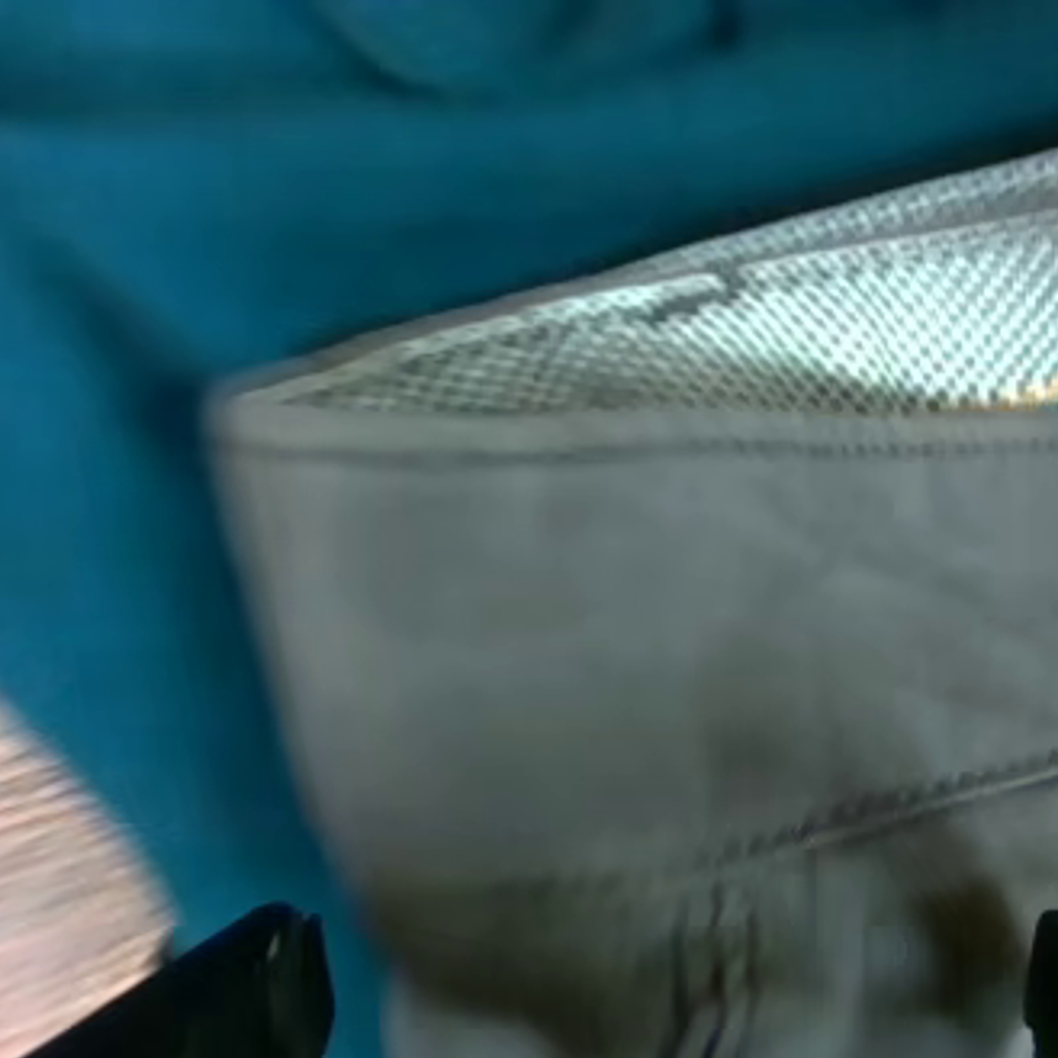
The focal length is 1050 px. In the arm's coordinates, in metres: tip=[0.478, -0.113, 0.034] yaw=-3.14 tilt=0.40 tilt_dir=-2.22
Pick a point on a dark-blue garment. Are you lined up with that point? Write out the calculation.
Dark-blue garment: at (27, 210)
Going straight down, the gripper lands at: (635, 880)
Gap right in the picture ≈ -0.058 m
Gap up in the picture ≈ 0.069 m
Picture right, in the arm's axes = (cos(yaw), sin(yaw)) = (cos(-3.14), sin(-3.14)) = (-1.000, -0.002)
Picture up, in the arm's axes = (-sin(yaw), cos(yaw)) = (0.002, -1.000)
Move = gap right × picture right + gap up × picture up = -0.058 × (-1.000, -0.002) + 0.069 × (0.002, -1.000) = (0.058, -0.069) m
Target = tip + move = (0.478, -0.113) + (0.058, -0.069) = (0.536, -0.182) m
Distance to move = √(0.058² + (-0.069)²) = 0.090 m
Lined up (within 0.02 m)? 0.090 ≥ 0.02, so no
